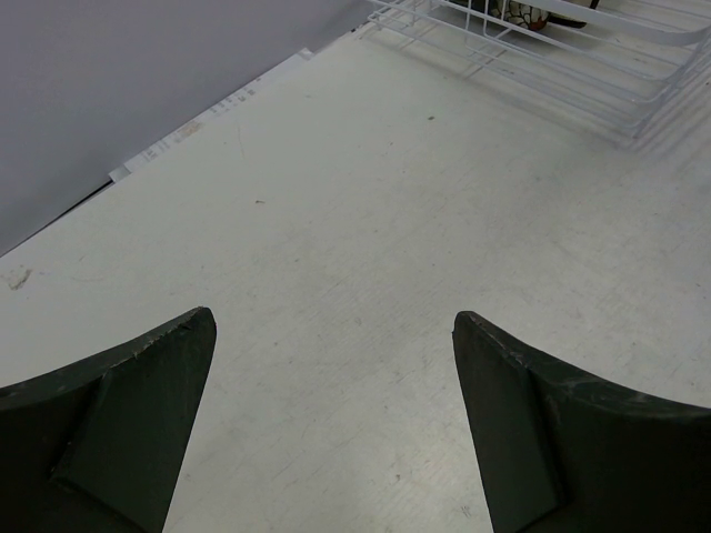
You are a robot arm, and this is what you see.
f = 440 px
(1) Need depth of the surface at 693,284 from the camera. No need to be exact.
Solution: I'd say 32 cm.
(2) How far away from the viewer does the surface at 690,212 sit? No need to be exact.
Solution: It's roughly 35 cm from the lens.
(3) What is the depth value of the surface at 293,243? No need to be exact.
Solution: Roughly 41 cm.
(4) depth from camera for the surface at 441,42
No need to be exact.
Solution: Roughly 55 cm.
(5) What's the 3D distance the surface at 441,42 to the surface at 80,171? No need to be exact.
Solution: My estimate is 48 cm.
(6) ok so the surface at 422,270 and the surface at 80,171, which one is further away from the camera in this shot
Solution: The surface at 80,171 is further.
